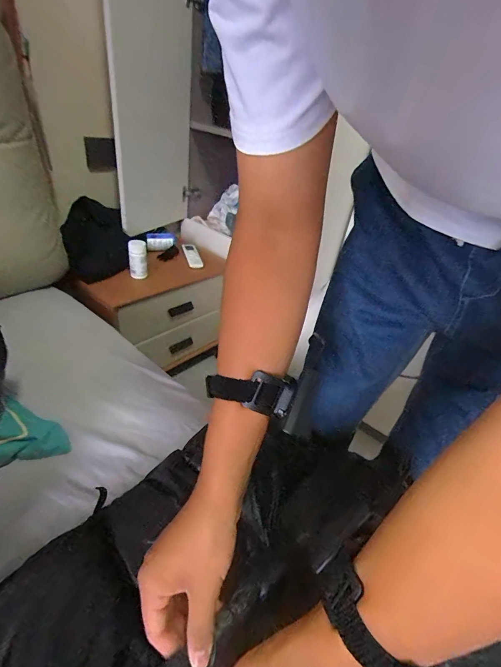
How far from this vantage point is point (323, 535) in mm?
459

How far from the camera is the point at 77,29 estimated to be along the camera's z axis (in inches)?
33.88

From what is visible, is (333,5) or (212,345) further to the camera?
(212,345)

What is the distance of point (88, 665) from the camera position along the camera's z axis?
29.2 cm

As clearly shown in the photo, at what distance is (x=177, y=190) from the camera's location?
1.281 meters

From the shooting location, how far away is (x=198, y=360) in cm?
138.5

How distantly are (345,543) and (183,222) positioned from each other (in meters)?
1.286

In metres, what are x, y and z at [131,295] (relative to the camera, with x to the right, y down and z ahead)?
(-0.395, -0.127, 1.082)

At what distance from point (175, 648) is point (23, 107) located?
3.238ft

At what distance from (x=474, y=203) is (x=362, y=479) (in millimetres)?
397

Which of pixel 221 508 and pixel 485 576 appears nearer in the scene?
pixel 485 576

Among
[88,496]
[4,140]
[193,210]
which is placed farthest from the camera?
[193,210]

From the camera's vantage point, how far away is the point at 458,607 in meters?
0.170

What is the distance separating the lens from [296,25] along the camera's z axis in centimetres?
19.0

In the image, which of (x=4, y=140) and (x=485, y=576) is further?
(x=4, y=140)

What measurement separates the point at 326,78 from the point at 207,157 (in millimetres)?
1307

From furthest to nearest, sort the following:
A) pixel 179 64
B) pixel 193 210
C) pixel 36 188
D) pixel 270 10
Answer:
pixel 193 210, pixel 179 64, pixel 36 188, pixel 270 10

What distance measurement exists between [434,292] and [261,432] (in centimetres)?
28.4

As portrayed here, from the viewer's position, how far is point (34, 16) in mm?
726

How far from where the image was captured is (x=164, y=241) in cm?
120.0

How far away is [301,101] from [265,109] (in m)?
0.024

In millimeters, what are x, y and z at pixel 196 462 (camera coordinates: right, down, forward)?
(-73, 175, 443)

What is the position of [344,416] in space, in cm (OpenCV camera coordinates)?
(15.0, 13.3, 52.2)
